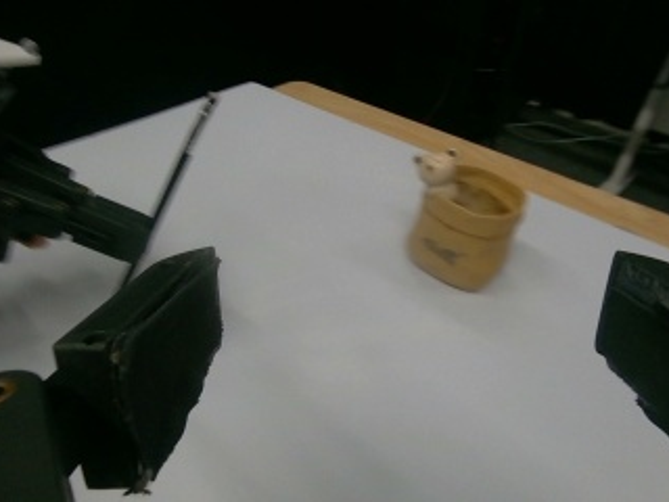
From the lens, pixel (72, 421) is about 7 cm away.
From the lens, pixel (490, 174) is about 36 cm away.
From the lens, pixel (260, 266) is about 39 cm away.
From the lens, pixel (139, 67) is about 112 cm away.
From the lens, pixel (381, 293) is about 36 cm away.
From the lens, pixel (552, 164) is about 174 cm away.
